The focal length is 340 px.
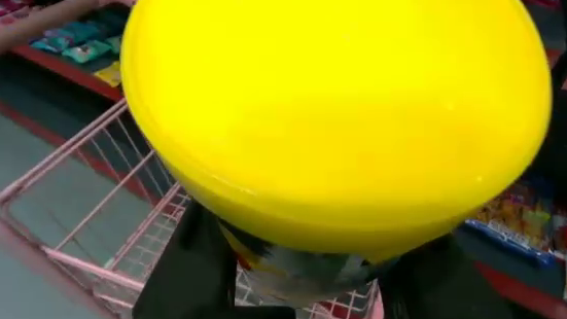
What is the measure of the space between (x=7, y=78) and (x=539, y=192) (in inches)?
84.18

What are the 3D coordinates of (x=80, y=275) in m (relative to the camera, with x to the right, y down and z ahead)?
(-0.256, 0.146, 0.410)

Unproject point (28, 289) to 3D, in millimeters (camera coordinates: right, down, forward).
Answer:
(-801, 409, 1013)

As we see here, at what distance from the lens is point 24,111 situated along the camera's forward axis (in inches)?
56.89

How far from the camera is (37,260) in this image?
0.359 metres

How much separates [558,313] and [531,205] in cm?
20.8

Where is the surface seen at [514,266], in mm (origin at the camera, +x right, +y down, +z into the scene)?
(446, 207, 651)

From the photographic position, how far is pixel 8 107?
4.800 ft

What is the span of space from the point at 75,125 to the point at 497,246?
5.005ft

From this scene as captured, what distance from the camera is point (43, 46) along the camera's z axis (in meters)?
1.064

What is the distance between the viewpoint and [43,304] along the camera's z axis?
3.231 feet

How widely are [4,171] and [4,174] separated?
0.016m

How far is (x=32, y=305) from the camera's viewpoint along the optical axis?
0.982m

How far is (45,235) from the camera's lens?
3.838ft

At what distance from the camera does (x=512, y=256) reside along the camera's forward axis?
66.2 centimetres

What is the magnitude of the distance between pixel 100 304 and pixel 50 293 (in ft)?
2.574

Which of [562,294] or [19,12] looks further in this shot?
[19,12]

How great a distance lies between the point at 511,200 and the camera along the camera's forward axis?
0.718 meters

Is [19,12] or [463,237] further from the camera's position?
[19,12]

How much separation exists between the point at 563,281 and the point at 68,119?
66.69 inches
